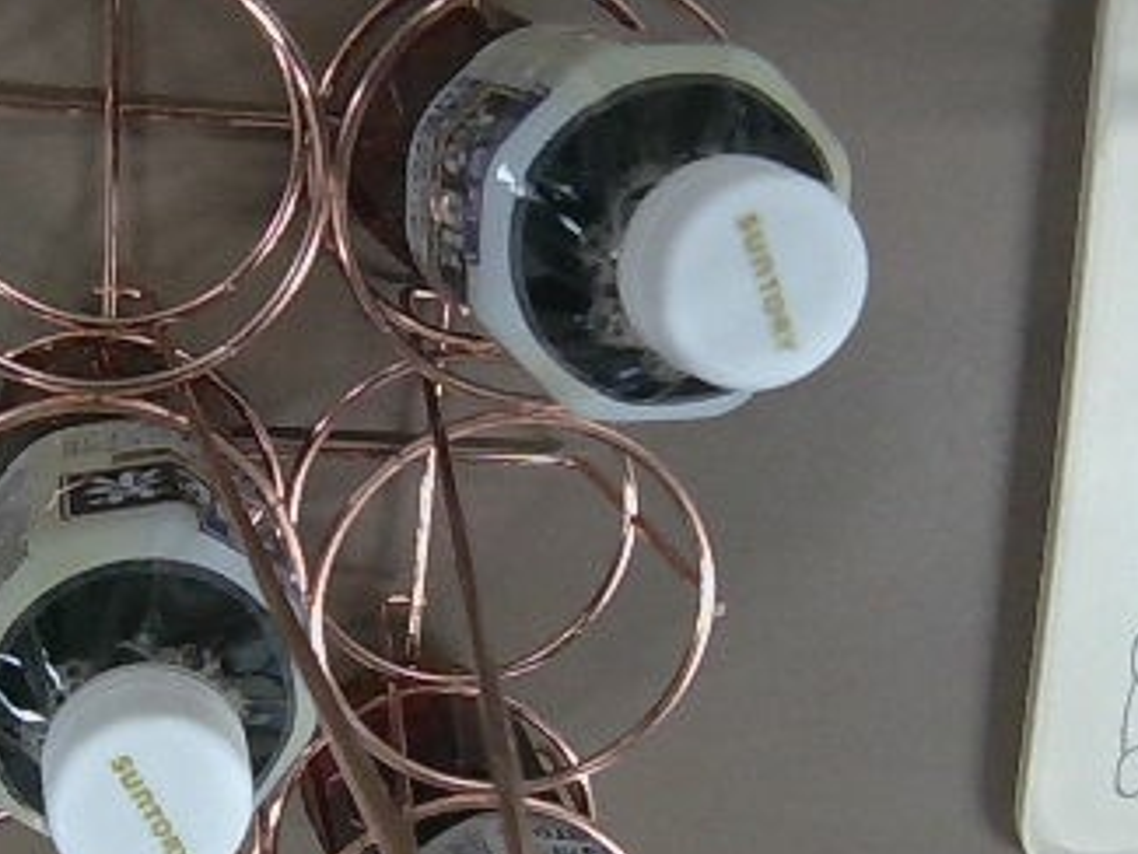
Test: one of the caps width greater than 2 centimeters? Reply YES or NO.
YES
